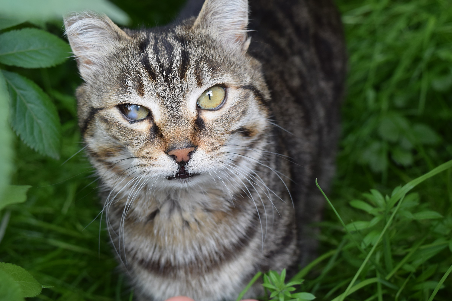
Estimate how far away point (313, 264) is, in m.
0.507
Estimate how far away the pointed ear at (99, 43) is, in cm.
45.6
